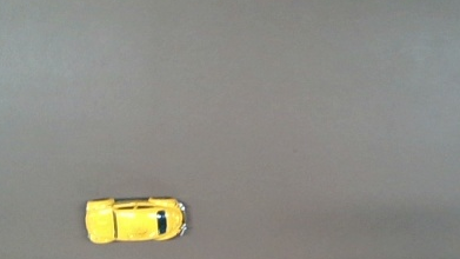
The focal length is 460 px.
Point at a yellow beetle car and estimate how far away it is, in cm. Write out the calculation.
Location: (155, 219)
Edges: (86, 221), (184, 217)
Size in pixels = √((184 − 86)² + (221 − 217)²) = 98 px
Real size ≈ 10.5 cm
Distance = focal length × real size / size in pixels = 460 × 10.5 / 98 = 49.3 cm
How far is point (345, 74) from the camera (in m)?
0.487
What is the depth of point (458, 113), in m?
0.494
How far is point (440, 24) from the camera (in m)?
0.478
